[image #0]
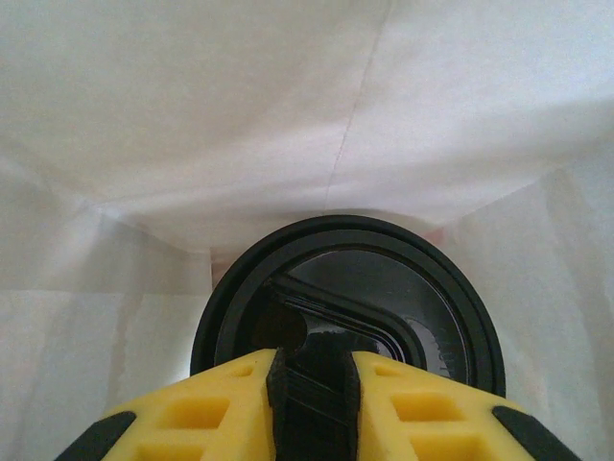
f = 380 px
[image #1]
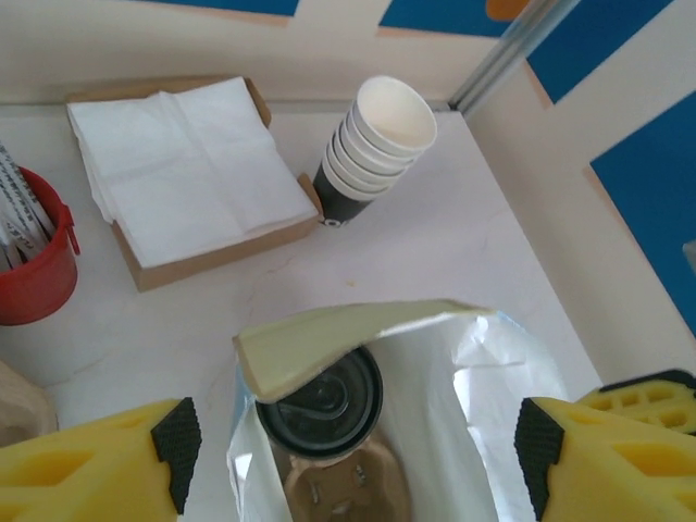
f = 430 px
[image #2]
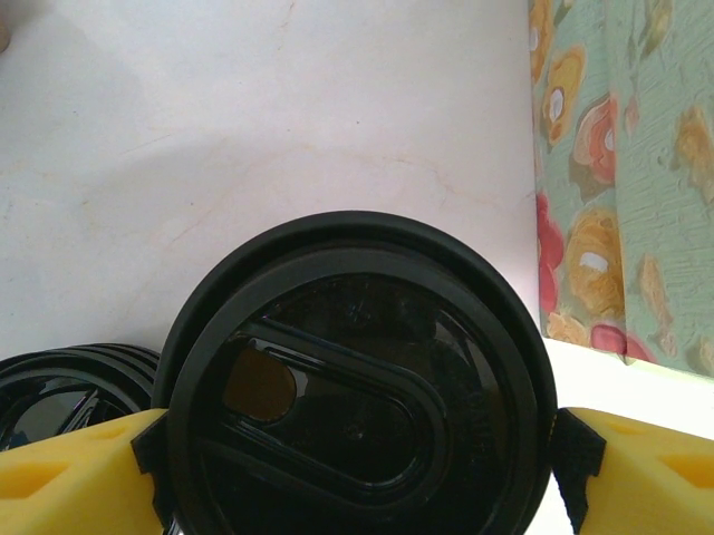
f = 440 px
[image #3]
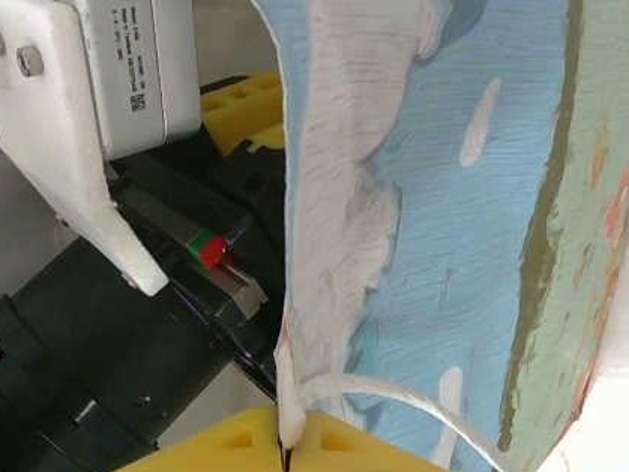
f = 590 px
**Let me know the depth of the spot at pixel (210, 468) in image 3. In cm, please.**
Somewhere near 7.2 centimeters.

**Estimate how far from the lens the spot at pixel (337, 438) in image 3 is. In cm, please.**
The depth is 8.2 centimeters.

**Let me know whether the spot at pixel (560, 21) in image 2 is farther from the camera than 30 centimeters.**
Nope

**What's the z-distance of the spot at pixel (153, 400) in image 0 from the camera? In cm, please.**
About 6.7 centimeters from the camera.

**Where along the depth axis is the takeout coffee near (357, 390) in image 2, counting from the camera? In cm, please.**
8.5 centimeters from the camera.

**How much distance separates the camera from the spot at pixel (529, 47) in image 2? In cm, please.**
Approximately 21.2 centimeters.

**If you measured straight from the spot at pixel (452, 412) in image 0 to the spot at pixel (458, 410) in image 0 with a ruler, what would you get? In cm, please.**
I get 0.2 centimeters.

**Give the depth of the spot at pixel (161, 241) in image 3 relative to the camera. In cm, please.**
Depth: 14.6 centimeters.

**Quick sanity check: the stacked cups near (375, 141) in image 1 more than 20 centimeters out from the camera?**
Yep

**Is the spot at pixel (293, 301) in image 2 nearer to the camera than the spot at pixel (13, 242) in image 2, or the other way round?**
That's the spot at pixel (293, 301) in image 2.

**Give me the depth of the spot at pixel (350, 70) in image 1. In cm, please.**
Looks like 63.2 centimeters.

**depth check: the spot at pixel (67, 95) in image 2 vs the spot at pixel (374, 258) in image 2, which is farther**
The spot at pixel (67, 95) in image 2 is the farther one.

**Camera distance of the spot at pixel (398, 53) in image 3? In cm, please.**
10.3 centimeters from the camera.

